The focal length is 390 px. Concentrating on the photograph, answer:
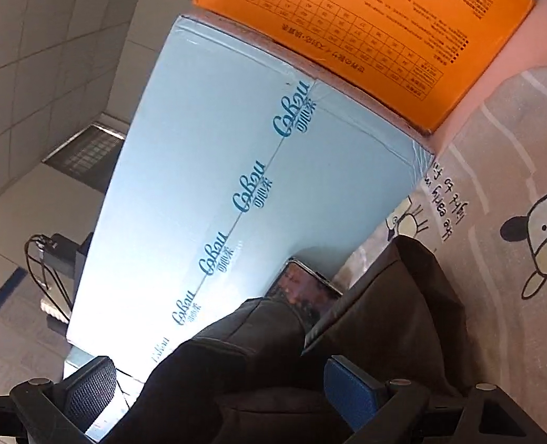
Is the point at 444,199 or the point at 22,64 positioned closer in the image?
the point at 444,199

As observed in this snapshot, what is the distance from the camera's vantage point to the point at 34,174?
308.9 cm

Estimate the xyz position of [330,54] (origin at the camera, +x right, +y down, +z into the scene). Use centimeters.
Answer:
(5.8, -16.2, 35.5)

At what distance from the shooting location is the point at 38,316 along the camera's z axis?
2248 mm

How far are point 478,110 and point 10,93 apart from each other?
2.946m

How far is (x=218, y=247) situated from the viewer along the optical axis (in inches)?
15.65

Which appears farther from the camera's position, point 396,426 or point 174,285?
point 174,285

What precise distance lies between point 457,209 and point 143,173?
0.286m

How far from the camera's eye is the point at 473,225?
8.20 inches

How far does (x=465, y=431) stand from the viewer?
0.208ft

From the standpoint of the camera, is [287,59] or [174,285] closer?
[287,59]

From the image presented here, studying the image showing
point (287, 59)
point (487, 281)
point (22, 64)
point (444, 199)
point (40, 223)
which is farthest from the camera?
point (40, 223)

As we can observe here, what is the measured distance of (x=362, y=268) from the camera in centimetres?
35.8

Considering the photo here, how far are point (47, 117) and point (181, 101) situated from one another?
131.51 inches

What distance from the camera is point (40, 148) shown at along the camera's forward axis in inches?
122.02

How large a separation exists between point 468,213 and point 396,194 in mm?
106

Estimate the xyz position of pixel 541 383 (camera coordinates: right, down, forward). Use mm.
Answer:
(117, 62, 127)

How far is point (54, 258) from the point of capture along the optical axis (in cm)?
50.5

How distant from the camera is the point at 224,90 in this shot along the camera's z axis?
1.094 ft

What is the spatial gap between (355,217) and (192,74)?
0.199m

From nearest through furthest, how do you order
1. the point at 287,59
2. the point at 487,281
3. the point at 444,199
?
the point at 487,281
the point at 444,199
the point at 287,59

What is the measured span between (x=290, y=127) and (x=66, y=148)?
393.2cm

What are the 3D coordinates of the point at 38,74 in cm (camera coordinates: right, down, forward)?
(-174.4, -120.0, 248.2)
